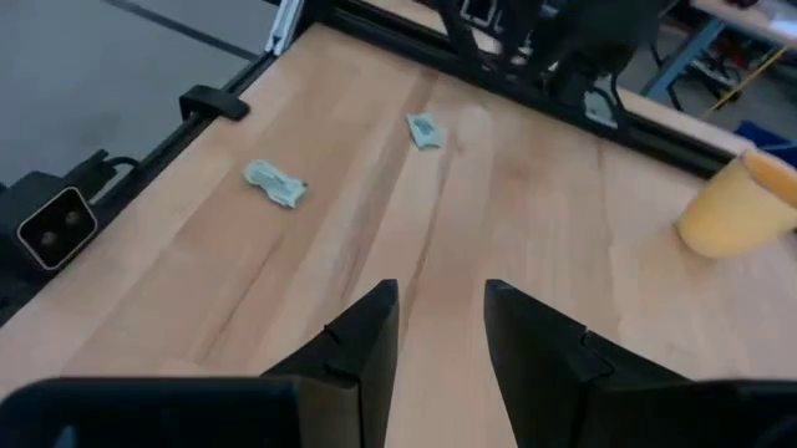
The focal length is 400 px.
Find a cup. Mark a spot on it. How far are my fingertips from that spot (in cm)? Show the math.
Where the fingertips would meet: at (440, 295), depth ≈ 10.9 cm
Cup: at (740, 213), depth ≈ 40.8 cm
Forward = object depth - fingertip depth = 40.8 - 10.9 = 29.9 cm
Right of the fingertips ≈ 33.6 cm
Down from the fingertips ≈ -3.2 cm
Distance = sqrt(forward^2 + right^2 + down^2) = sqrt(29.9^2 + 33.6^2 + (-3.2)^2) = 45.1 cm
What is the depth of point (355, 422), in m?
0.06
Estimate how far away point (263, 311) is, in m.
0.29
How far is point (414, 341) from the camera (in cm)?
30.3
